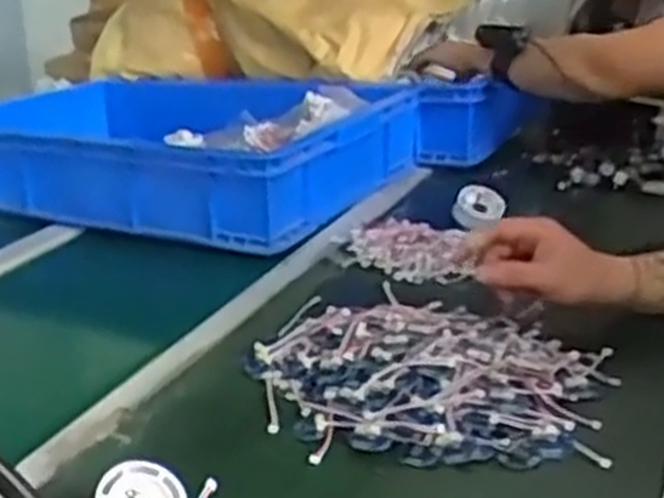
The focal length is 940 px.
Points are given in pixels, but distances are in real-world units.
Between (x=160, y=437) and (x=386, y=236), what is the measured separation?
458 mm

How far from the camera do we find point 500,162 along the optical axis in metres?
1.456

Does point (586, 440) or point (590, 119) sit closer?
point (586, 440)

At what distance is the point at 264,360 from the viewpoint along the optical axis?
0.779 m

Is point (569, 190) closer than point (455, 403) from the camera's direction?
No

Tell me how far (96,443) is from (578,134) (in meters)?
0.967

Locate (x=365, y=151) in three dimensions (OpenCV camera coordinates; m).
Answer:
(0.041, -0.126, 1.237)

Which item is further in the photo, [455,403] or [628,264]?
[628,264]

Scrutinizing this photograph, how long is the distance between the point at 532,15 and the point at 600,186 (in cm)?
70.1

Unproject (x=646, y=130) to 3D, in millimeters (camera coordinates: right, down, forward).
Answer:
(451, -173, 1468)

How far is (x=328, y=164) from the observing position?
3.744ft

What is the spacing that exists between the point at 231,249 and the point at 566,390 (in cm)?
45.1

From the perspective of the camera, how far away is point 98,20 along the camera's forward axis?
85.95 inches

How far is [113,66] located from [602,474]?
1.226 m

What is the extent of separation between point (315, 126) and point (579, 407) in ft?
1.659

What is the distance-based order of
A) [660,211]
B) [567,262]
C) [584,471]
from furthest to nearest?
[660,211] > [567,262] > [584,471]

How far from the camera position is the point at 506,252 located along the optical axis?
0.842m

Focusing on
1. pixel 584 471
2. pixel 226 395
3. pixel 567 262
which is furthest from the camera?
pixel 567 262

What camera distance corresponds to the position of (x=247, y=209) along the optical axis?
104.9 centimetres

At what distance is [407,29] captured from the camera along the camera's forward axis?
1.457m

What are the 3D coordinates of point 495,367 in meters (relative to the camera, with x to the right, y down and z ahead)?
(0.122, 0.091, 0.745)

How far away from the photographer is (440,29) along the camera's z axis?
1.580 metres

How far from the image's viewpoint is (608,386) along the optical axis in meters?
0.768
